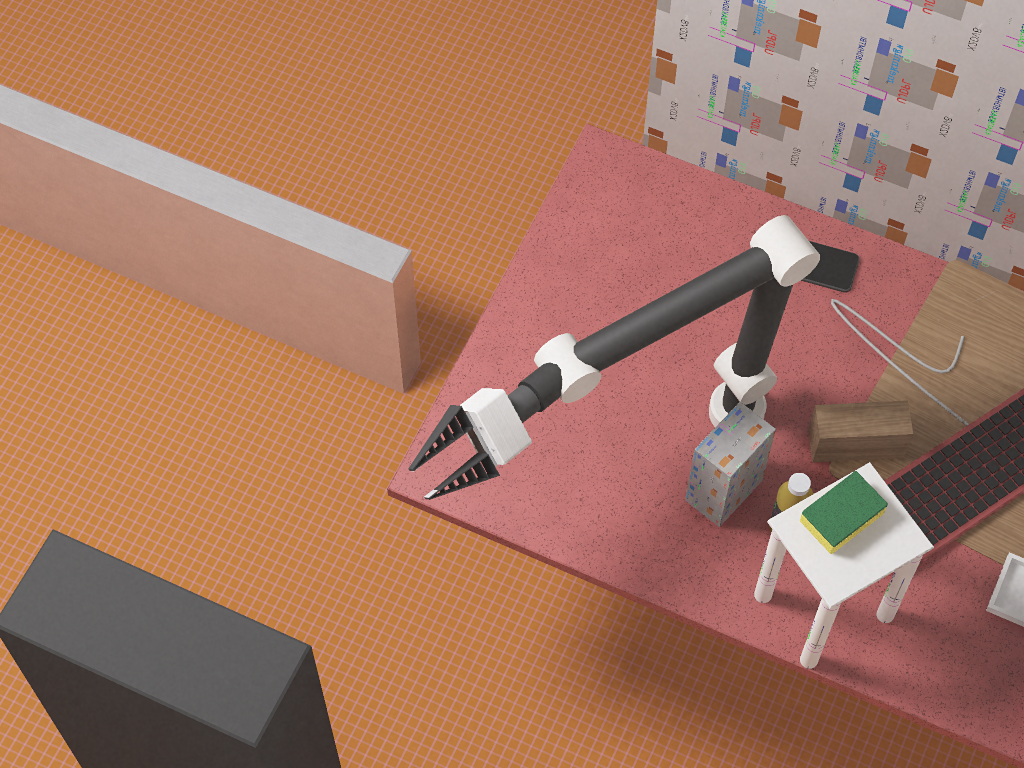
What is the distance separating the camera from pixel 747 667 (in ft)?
11.673

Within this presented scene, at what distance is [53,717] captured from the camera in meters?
3.184

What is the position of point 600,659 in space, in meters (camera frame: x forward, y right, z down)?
(3.565, 0.156, 0.486)

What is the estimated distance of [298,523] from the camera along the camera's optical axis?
3686 mm

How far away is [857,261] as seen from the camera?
124.49 inches

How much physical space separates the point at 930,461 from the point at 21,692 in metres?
1.631

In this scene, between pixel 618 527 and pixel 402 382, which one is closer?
pixel 618 527

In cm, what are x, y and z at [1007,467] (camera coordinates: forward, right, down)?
(298.4, 73.2, 12.3)

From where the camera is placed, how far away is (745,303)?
123.46 inches

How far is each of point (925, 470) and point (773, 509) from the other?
0.818ft

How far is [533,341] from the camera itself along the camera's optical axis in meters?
3.104

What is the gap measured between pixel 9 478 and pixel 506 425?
1.436 m

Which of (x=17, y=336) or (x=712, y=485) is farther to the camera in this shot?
(x=17, y=336)

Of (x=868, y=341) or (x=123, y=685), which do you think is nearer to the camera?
(x=123, y=685)

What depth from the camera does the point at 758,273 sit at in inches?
104.05

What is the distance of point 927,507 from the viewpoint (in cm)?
295.6

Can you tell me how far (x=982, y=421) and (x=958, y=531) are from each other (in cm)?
18.7

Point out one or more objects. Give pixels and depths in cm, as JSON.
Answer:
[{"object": "box", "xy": [729, 464], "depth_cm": 281.5}]
